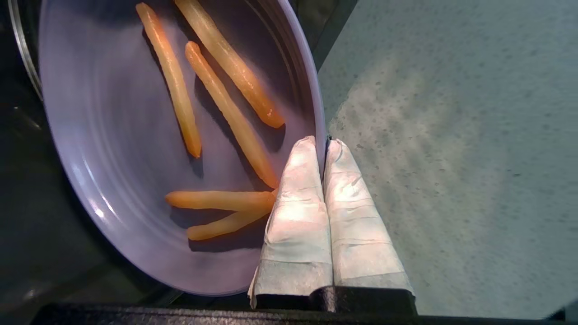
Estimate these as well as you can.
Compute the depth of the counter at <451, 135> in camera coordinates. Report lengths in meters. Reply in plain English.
The counter at <451, 135> sits 0.211m from the camera.
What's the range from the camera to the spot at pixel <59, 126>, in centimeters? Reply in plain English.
The distance between the lens and the spot at pixel <59, 126> is 17.9cm.
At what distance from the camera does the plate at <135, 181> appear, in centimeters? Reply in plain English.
Along the camera's viewing axis, the plate at <135, 181> is 19.4cm out.
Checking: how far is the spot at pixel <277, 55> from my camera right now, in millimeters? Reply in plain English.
The spot at pixel <277, 55> appears at a camera distance of 143mm.
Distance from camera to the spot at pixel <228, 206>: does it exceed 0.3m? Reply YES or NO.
NO
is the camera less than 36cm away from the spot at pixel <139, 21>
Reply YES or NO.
YES
